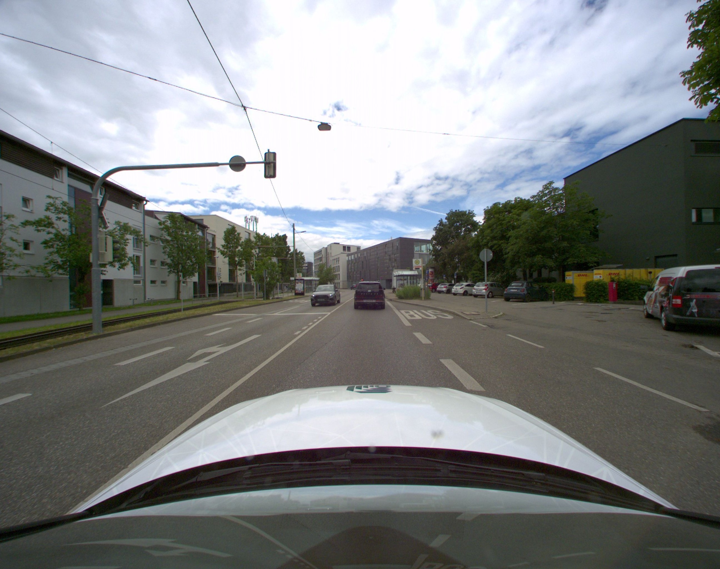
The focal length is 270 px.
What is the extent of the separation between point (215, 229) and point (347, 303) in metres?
35.0

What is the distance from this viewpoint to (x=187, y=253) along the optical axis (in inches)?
1213

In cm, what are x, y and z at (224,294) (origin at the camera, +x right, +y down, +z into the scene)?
(-2348, 185, 4509)

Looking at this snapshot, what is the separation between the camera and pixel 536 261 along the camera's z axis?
2083cm

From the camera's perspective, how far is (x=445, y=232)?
41355mm

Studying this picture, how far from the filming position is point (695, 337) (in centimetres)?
656

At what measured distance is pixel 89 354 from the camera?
256 inches

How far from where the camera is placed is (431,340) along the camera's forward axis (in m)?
6.94

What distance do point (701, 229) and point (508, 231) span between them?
11602mm

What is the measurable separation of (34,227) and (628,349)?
3046cm

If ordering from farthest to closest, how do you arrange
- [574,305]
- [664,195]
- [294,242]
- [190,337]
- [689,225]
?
[294,242] → [664,195] → [689,225] → [574,305] → [190,337]

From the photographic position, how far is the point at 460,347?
20.4ft

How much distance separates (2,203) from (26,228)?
1.69m

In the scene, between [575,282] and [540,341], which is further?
[575,282]

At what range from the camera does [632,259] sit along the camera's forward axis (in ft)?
68.5

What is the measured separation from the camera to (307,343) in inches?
269

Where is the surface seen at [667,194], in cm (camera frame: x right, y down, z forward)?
(2081, -598, 1850)

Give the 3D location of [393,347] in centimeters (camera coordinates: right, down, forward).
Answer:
(67, 148, 624)

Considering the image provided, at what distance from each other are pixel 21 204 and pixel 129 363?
21484mm

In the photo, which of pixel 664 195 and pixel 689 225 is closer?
pixel 689 225

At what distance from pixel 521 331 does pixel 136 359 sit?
9.90 m

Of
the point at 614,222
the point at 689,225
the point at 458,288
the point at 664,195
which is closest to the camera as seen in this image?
the point at 689,225
